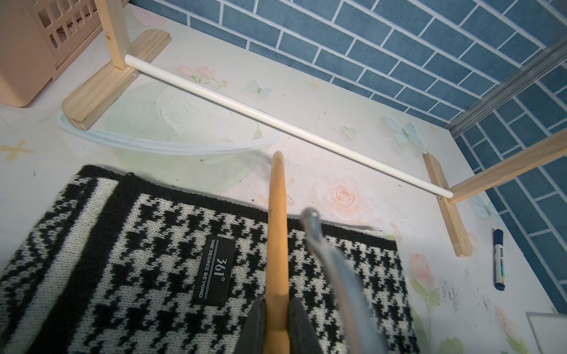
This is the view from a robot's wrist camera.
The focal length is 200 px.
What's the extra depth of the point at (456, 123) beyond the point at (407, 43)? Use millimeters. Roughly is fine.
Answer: 142 millimetres
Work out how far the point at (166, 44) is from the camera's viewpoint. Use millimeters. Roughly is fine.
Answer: 337 millimetres
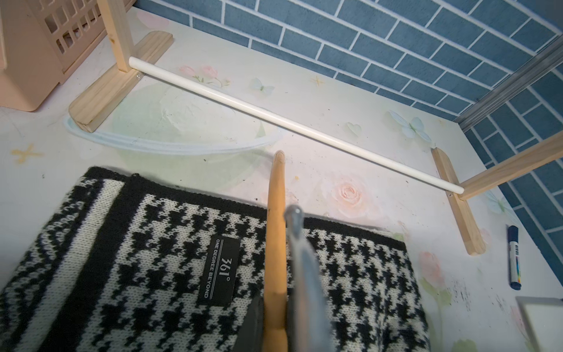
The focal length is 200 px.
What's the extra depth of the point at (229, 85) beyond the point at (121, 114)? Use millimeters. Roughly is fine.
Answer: 92 millimetres
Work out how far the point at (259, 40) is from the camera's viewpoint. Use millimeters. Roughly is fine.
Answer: 426 millimetres
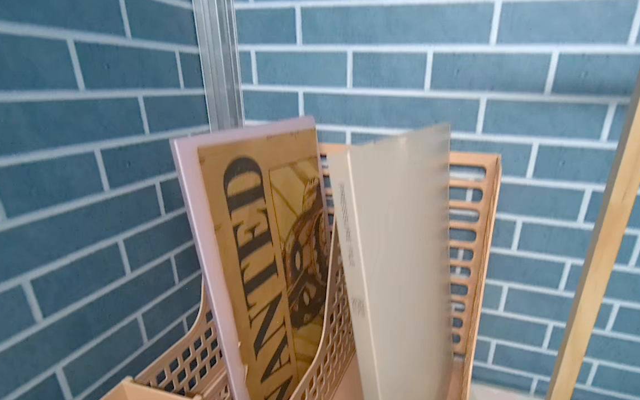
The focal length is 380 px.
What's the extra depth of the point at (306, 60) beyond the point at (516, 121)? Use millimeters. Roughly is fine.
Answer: 84 millimetres
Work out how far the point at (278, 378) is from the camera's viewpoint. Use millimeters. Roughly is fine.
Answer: 369 millimetres
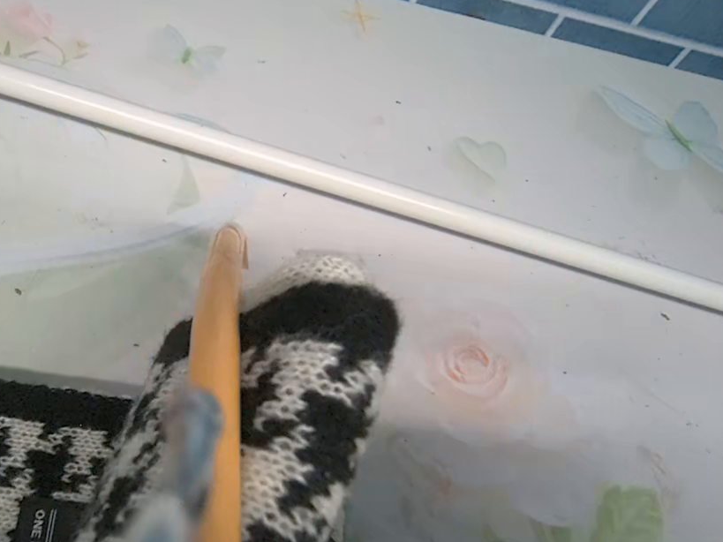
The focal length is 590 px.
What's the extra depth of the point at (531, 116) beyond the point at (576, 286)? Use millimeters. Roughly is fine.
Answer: 89 millimetres
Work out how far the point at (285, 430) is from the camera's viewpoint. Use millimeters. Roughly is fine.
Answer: 108 millimetres
